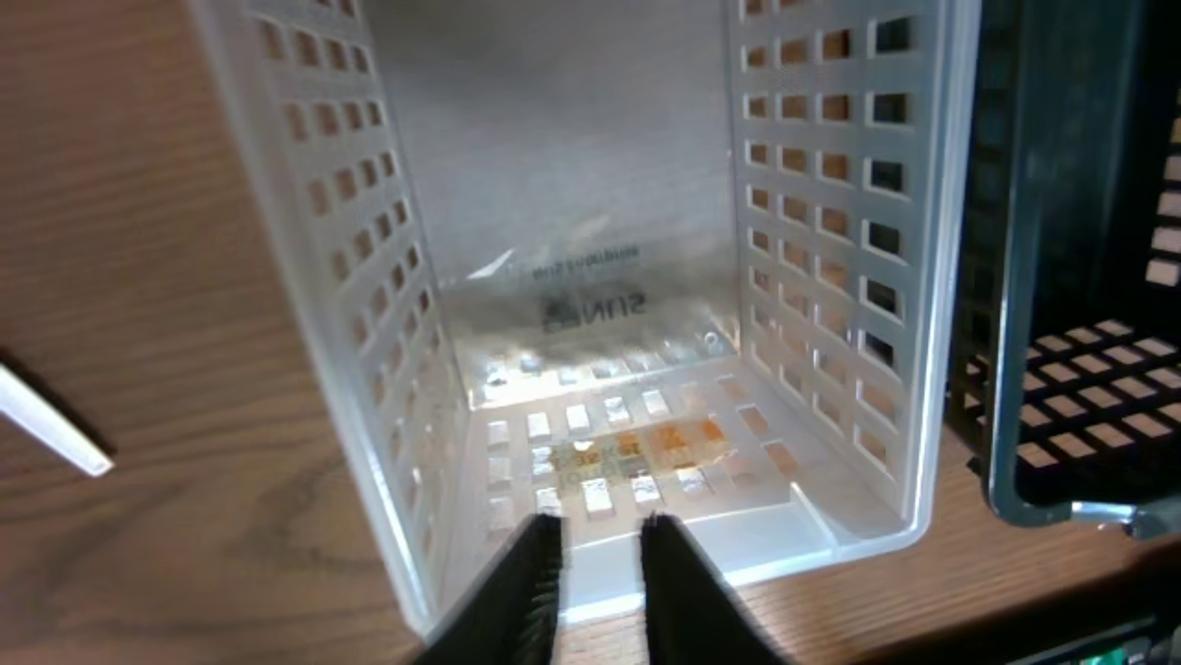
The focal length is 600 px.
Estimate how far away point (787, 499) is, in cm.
14.7
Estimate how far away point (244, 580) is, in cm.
22.3
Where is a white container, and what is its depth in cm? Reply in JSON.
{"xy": [609, 196], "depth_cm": 19.3}
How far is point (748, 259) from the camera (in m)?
0.196
